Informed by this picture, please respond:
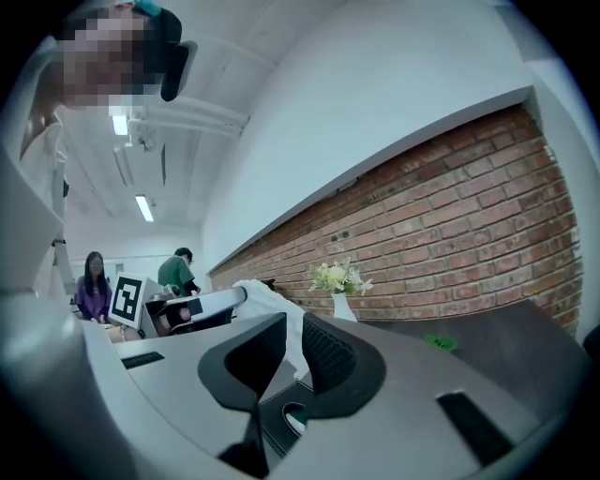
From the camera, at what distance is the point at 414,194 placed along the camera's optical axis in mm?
453

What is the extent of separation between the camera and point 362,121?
0.448m

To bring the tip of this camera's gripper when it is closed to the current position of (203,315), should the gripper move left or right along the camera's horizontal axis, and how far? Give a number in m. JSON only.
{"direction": "left", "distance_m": 0.110}

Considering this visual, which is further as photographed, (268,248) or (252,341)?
(268,248)

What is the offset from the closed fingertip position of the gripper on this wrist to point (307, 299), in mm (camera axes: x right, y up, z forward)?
(63, -323, 806)

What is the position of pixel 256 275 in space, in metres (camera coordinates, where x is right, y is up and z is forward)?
(-0.449, -0.337, 1.456)

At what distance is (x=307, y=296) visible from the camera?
904mm

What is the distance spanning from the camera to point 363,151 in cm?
46.8

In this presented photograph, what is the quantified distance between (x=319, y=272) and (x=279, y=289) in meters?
0.697

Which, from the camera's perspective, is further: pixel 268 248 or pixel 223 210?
pixel 223 210

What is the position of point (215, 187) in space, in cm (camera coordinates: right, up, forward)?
(-160.8, 109.2, 239.8)

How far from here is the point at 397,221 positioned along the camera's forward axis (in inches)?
20.30

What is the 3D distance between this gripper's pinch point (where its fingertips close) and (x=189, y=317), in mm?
135

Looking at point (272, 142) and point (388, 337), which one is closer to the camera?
point (388, 337)

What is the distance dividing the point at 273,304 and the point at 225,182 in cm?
218.7

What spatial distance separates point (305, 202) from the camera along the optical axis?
76.4cm

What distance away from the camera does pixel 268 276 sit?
4.169 ft

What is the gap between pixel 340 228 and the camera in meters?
0.718

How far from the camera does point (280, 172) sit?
860mm

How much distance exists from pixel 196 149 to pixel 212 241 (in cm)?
167.7

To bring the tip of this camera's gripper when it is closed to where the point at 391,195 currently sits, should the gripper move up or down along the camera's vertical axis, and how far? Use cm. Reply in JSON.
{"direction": "up", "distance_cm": 25.8}

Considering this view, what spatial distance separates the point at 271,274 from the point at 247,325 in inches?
46.67

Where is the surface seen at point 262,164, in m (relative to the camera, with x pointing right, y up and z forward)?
(-0.286, 0.635, 1.033)

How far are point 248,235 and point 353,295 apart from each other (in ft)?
3.259

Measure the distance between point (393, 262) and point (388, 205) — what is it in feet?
0.788

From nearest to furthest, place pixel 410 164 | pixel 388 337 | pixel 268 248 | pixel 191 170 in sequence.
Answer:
pixel 388 337 → pixel 410 164 → pixel 268 248 → pixel 191 170

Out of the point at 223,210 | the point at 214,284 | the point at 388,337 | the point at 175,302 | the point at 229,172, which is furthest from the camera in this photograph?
the point at 214,284
